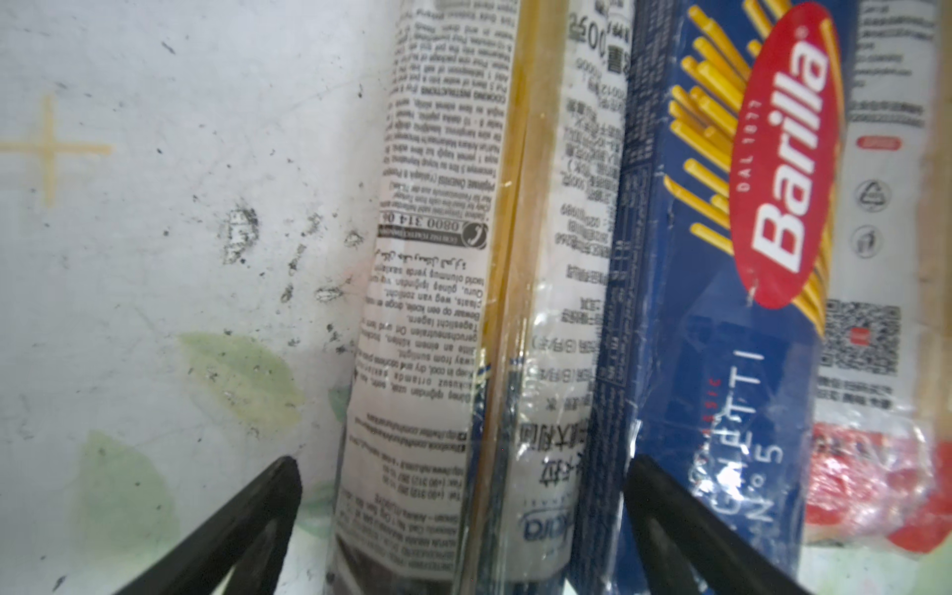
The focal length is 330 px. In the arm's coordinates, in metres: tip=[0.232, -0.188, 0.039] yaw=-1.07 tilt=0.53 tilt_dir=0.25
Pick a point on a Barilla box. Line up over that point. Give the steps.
Barilla box: pixel (715, 300)
Spot straight below the gripper: (461, 480)
Gap right in the image ≈ 0.073 m
Gap up in the image ≈ 0.048 m
Image right, in the arm's axes = (cos(yaw), sin(yaw)) = (cos(-1.07), sin(-1.07)) = (0.480, -0.877)
Image up, in the arm's axes = (-sin(yaw), cos(yaw)) = (0.877, 0.480)
Move = gap right × image right + gap up × image up = 0.073 × (0.480, -0.877) + 0.048 × (0.877, 0.480) = (0.077, -0.041) m
Target = tip + move = (0.232, -0.188) + (0.077, -0.041) = (0.309, -0.229) m
Length of the move = √(0.077² + (-0.041)²) = 0.087 m
Lined up before moving (within 0.02 m)? 0.087 ≥ 0.02, so no
